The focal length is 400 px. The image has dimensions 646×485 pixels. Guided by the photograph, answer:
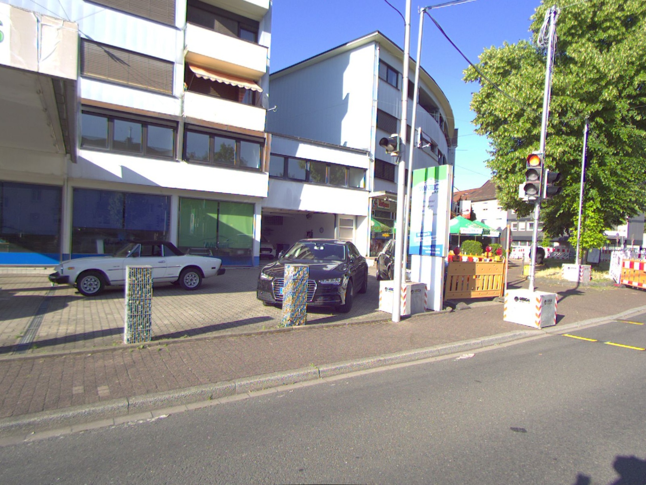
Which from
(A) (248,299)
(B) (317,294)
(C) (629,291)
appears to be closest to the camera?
(B) (317,294)

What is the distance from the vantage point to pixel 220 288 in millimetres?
10475

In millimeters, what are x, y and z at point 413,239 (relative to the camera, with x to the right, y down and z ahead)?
(2072, -57, 9109)

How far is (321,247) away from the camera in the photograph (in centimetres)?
1130

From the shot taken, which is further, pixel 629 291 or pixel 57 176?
pixel 57 176

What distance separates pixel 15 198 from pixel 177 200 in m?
5.28

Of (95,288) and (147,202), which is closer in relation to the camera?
(95,288)

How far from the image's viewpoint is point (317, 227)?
24022mm

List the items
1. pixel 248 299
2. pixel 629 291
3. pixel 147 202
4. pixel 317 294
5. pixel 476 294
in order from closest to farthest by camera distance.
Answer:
pixel 317 294 < pixel 248 299 < pixel 476 294 < pixel 629 291 < pixel 147 202

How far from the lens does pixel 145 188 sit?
15760mm

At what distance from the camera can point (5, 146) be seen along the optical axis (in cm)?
1293

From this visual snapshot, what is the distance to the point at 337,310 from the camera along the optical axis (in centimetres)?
797

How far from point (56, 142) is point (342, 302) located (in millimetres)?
10560

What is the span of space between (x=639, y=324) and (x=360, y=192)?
14.6 m

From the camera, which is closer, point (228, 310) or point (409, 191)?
point (228, 310)

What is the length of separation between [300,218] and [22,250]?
1457 centimetres

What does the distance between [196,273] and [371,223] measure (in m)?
13.2

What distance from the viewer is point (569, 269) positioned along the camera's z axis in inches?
593

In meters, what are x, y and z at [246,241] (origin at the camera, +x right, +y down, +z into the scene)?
(-3.47, -0.06, 18.19)

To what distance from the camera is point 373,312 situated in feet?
26.1

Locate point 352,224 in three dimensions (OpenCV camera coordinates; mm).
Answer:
(1615, -967, 21963)

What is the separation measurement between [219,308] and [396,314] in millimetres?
3428

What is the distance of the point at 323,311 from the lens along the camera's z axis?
786 centimetres
